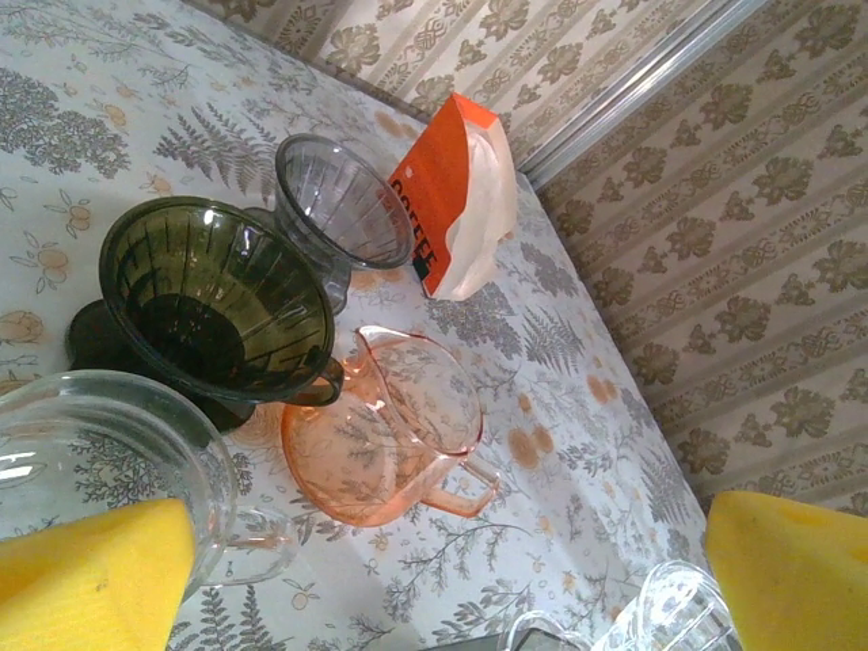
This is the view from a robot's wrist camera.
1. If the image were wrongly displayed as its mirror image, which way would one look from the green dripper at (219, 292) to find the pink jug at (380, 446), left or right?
left
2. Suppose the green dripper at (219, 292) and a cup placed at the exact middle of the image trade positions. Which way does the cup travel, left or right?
left
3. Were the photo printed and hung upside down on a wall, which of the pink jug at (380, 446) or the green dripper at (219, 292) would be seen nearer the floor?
the green dripper
